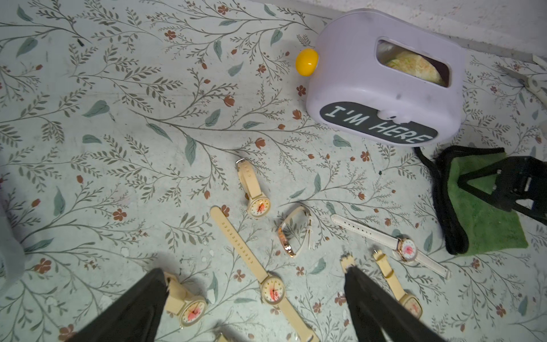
1. Need depth of the spot at (318, 81) from the camera.
[A] 24.4 centimetres
[B] 90.4 centimetres
[C] 47.0 centimetres
A
2. Estimate the camera's range to the spot at (413, 183).
[A] 81.0 centimetres
[B] 31.9 centimetres
[C] 50.8 centimetres
B
3. how far away is the spot at (298, 154) from the spot at (172, 274)
[A] 22.5 centimetres
[B] 12.7 centimetres
A
4. Please tell me the depth of the spot at (298, 154) as seen from the camera.
[A] 19.8 centimetres
[B] 28.9 centimetres
B
5. Estimate the distance from the camera to the spot at (118, 283).
[A] 47.6 centimetres
[B] 22.6 centimetres
B
